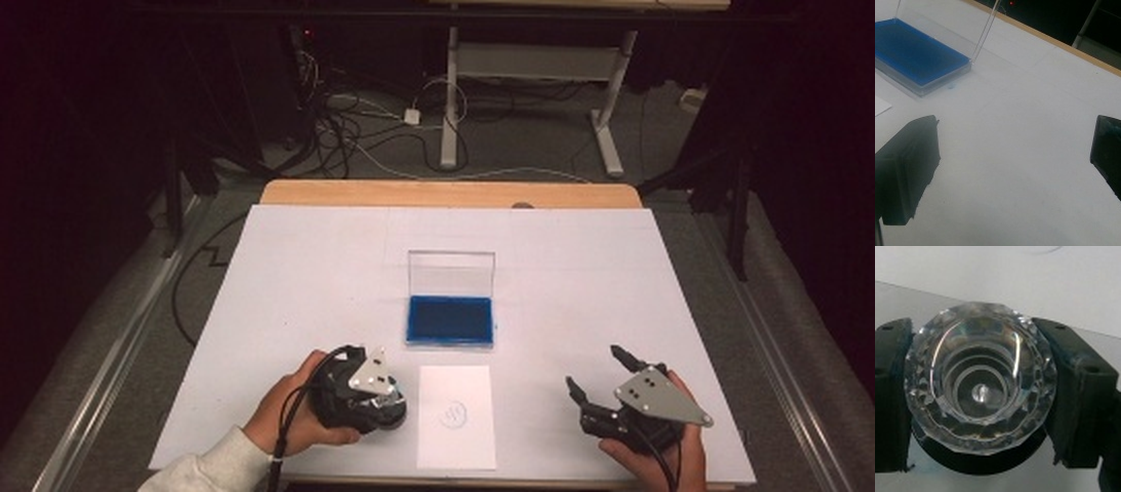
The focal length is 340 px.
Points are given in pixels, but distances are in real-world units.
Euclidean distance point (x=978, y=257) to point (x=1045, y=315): 4.0 cm
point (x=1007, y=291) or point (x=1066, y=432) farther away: point (x=1007, y=291)
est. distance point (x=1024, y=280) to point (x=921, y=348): 7.6 cm
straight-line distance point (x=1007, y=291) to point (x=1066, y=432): 8.2 cm
